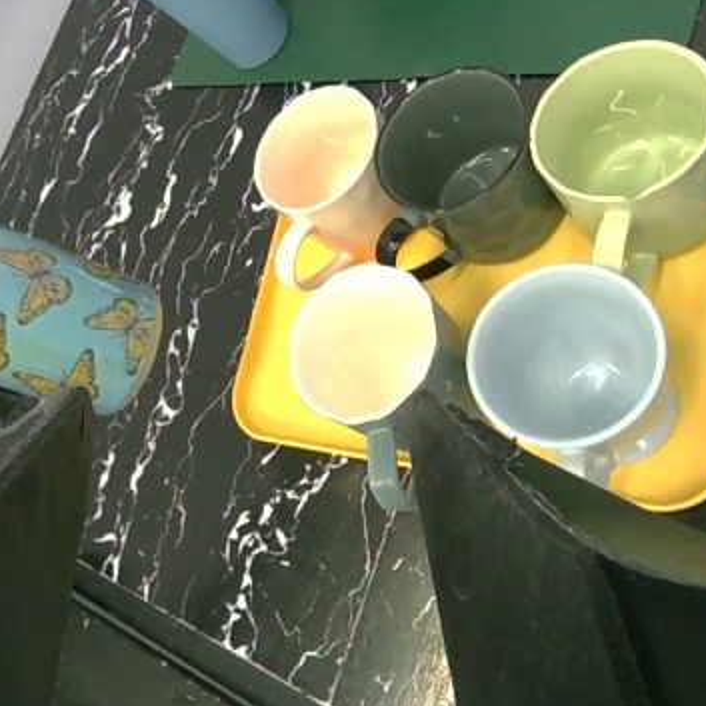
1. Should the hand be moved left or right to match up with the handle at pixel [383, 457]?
Right.
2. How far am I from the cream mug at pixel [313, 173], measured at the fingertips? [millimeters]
Something like 395mm.
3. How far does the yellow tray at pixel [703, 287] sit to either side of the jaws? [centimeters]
Roughly 23.6cm right.
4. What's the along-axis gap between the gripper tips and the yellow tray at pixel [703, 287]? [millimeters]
Still 190mm.
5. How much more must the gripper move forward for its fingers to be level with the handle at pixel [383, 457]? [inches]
I'd say 4.0in.
